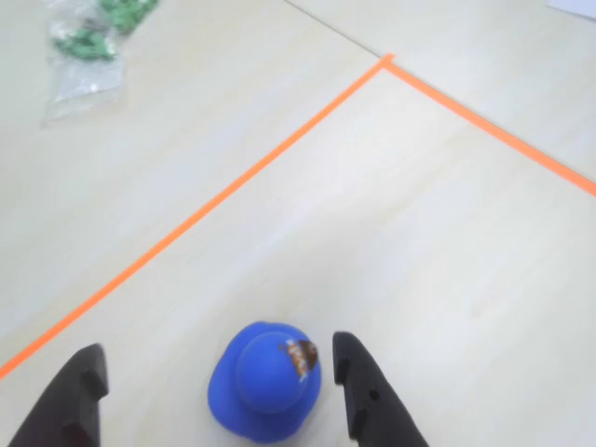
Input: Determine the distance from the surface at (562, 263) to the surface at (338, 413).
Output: 15.3 cm
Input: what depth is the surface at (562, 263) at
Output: 18.3 cm
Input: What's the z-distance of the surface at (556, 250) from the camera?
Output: 18.8 cm
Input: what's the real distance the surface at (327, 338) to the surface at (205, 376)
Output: 7.6 cm
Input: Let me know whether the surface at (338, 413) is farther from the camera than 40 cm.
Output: no
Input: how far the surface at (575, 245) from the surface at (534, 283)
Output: 3.9 cm
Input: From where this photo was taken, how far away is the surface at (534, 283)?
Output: 18.1 cm
